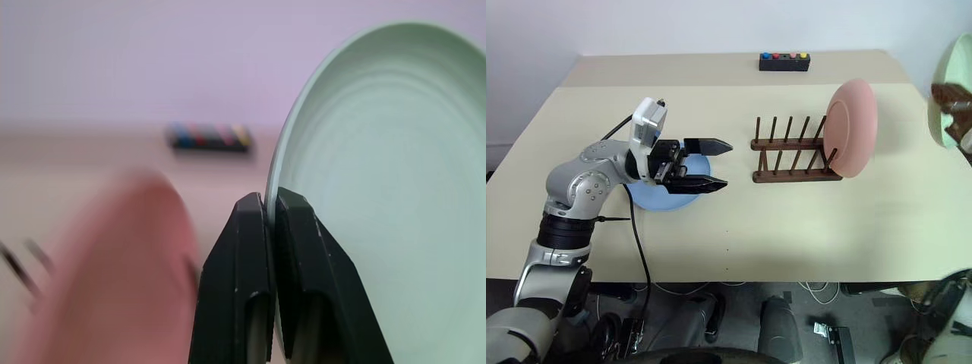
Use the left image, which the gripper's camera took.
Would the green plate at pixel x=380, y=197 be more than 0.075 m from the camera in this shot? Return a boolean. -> True
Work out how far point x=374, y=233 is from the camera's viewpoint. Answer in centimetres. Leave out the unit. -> 12.8
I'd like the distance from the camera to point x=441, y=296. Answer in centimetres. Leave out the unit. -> 13.9
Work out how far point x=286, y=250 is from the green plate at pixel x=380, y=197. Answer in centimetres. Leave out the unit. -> 8.1
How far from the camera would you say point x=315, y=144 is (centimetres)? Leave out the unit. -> 12.5
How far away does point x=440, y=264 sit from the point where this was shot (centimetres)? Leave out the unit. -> 14.0
